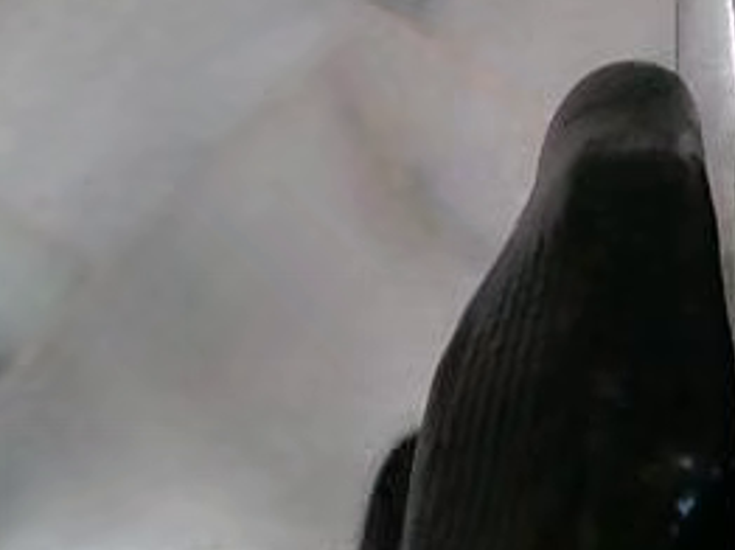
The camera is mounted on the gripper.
The surface at (242, 99) appears at a camera distance of seventy-three centimetres.
The surface at (626, 245) lies at roughly six centimetres from the camera.
The scene depth at the surface at (32, 284) is seventy-four centimetres.
Along the camera's viewing axis, the surface at (194, 489) is seventy-two centimetres out.
distance from the surface at (194, 489) to the surface at (626, 245) is roughly sixty-eight centimetres
In this image, the depth of the surface at (262, 71) is roughly seventy-three centimetres.
The distance from the camera to the surface at (51, 416) comes out to seventy-three centimetres.
